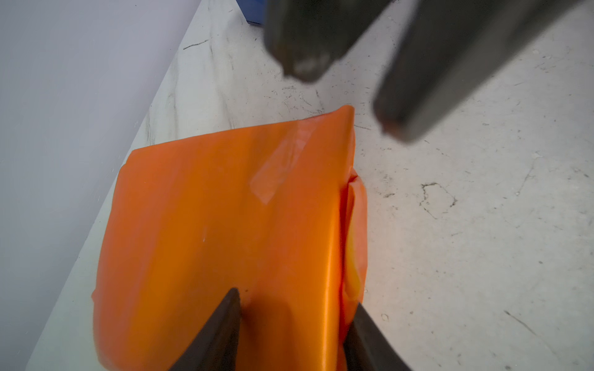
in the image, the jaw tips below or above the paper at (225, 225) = Below.
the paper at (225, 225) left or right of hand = Left.
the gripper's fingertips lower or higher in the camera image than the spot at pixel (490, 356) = Higher.
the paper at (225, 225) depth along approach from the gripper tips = 1.2 in.
